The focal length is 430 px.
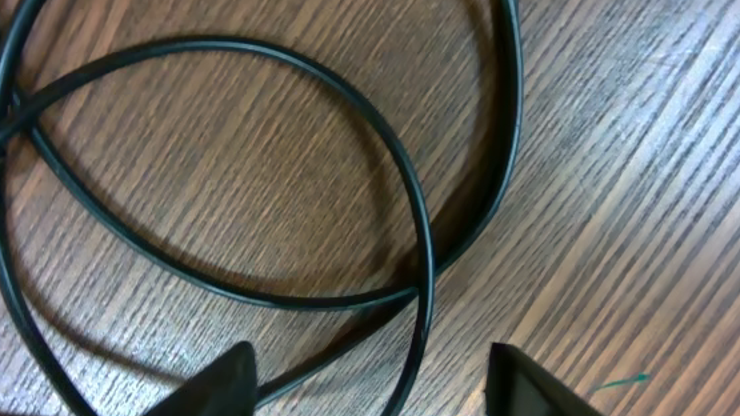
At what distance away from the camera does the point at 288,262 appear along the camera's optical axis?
0.109m

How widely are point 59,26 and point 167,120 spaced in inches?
1.21

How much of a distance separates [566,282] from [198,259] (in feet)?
0.313

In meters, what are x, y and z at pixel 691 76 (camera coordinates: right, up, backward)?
(0.083, 0.034, -0.108)

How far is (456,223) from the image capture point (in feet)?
0.361

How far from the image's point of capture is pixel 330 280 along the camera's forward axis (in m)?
0.110

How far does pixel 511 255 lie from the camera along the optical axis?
0.112 meters

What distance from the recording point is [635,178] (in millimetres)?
111

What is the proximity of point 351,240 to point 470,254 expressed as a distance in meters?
0.031

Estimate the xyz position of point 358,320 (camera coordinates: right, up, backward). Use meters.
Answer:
(-0.003, -0.029, -0.112)

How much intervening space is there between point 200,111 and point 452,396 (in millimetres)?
98

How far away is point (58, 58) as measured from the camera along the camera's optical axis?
99 mm

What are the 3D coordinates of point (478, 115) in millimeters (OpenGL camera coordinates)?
(27, 23, -106)

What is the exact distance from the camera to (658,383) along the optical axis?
120 mm

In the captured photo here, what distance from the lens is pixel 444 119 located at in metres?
0.106

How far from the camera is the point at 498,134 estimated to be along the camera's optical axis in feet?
0.352

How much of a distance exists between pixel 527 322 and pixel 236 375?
7.5 centimetres

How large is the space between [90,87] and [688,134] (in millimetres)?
149
